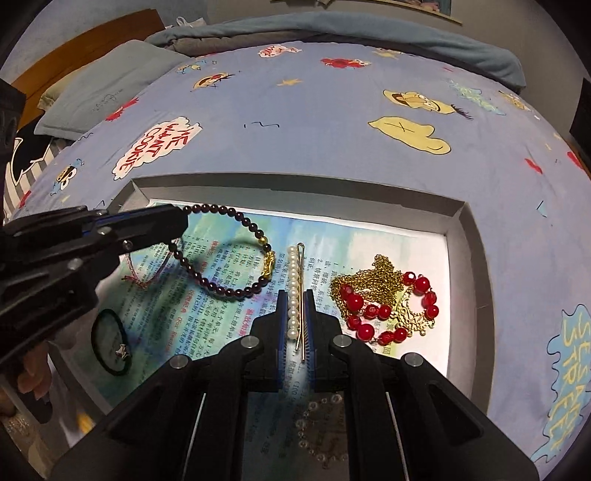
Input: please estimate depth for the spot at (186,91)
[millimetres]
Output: 438
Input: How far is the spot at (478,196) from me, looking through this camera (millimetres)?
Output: 161
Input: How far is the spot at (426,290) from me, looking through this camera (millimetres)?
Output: 118
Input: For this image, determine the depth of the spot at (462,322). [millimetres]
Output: 97
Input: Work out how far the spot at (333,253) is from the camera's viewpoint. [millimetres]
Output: 145
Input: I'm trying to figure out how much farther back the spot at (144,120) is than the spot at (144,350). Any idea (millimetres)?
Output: 249
